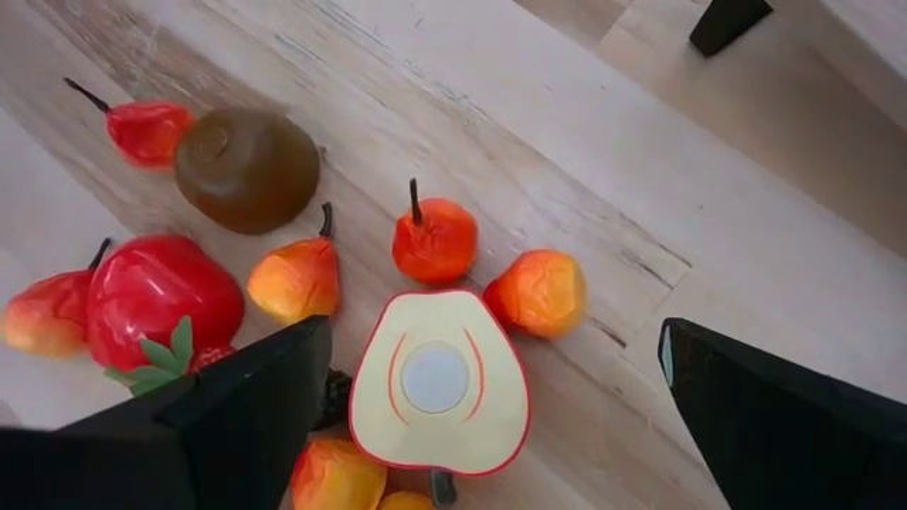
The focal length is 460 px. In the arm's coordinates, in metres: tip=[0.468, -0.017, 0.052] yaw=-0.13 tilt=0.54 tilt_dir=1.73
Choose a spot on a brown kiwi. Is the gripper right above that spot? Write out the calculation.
Brown kiwi: at (247, 170)
Spot straight below the gripper: (507, 334)
Offset right in the image ~ -0.091 m
Offset up in the image ~ 0.057 m
Image right, in the arm's axes = (cos(yaw), sin(yaw)) = (cos(-0.13), sin(-0.13)) = (0.992, -0.130)
Image up, in the arm's axes = (-sin(yaw), cos(yaw)) = (0.130, 0.992)
Move = offset right * image right + offset up * image up = -0.091 * (0.992, -0.130) + 0.057 * (0.130, 0.992) = (-0.083, 0.068) m
Goal = tip + move = (0.468, -0.017) + (-0.083, 0.068) = (0.385, 0.051) m
Distance to move = sqrt((-0.083)**2 + 0.068**2) = 0.107 m
Lined up (within 0.02 m)? 0.107 >= 0.02, so no
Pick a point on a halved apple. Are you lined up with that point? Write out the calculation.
Halved apple: at (440, 401)
Spot straight below the gripper: (507, 334)
Offset right in the image ~ -0.021 m
Offset up in the image ~ -0.020 m
Image right, in the arm's axes = (cos(yaw), sin(yaw)) = (cos(-0.13), sin(-0.13)) = (0.992, -0.130)
Image up, in the arm's axes = (-sin(yaw), cos(yaw)) = (0.130, 0.992)
Move = offset right * image right + offset up * image up = -0.021 * (0.992, -0.130) + (-0.020) * (0.130, 0.992) = (-0.023, -0.017) m
Goal = tip + move = (0.468, -0.017) + (-0.023, -0.017) = (0.445, -0.034) m
Distance to move = sqrt((-0.023)**2 + (-0.017)**2) = 0.029 m
Lined up (within 0.02 m)? 0.029 >= 0.02, so no
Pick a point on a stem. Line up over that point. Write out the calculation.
Stem: at (95, 99)
Spot straight below the gripper: (507, 334)
Offset right in the image ~ -0.186 m
Offset up in the image ~ 0.104 m
Image right, in the arm's axes = (cos(yaw), sin(yaw)) = (cos(-0.13), sin(-0.13)) = (0.992, -0.130)
Image up, in the arm's axes = (-sin(yaw), cos(yaw)) = (0.130, 0.992)
Move = offset right * image right + offset up * image up = -0.186 * (0.992, -0.130) + 0.104 * (0.130, 0.992) = (-0.171, 0.127) m
Goal = tip + move = (0.468, -0.017) + (-0.171, 0.127) = (0.297, 0.110) m
Distance to move = sqrt((-0.171)**2 + 0.127**2) = 0.213 m
Lined up before moving (within 0.02 m)? 0.213 >= 0.02, so no
